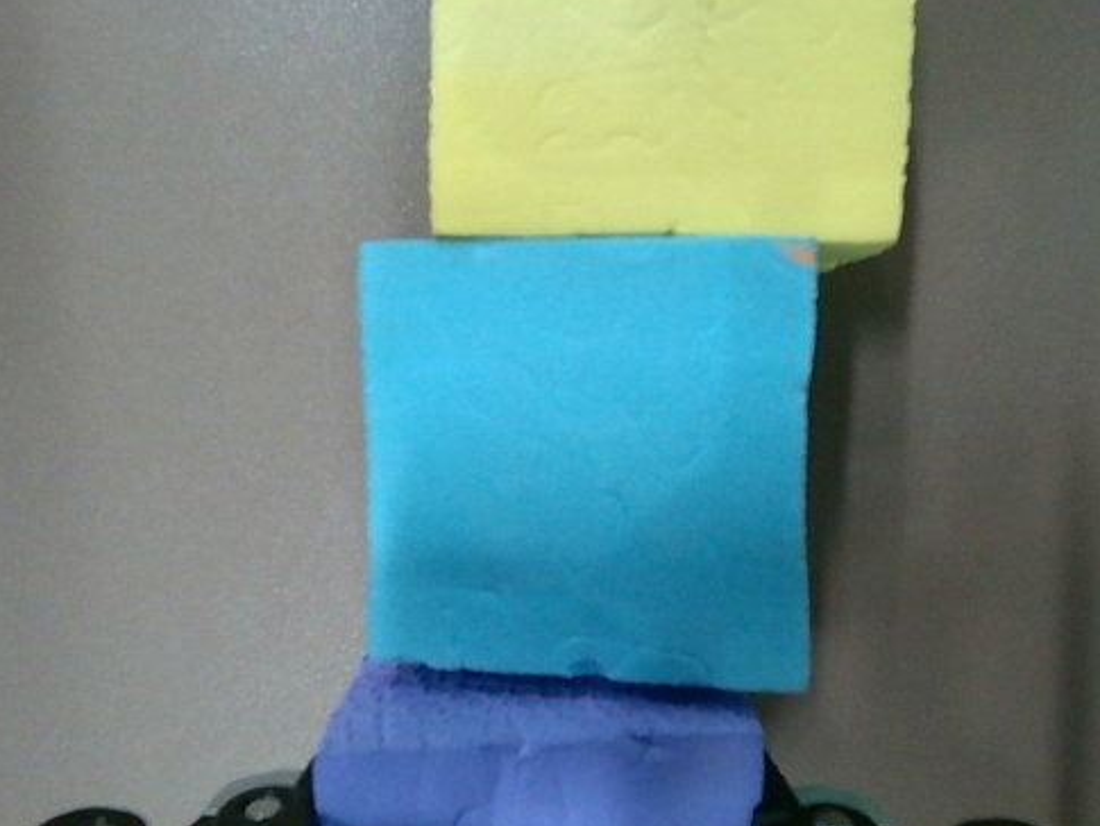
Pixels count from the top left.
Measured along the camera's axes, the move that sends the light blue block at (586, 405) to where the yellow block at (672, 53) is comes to 1 centimeter to the right, 5 centimeters up and 0 centimeters back.
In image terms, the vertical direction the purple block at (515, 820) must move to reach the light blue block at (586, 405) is up.
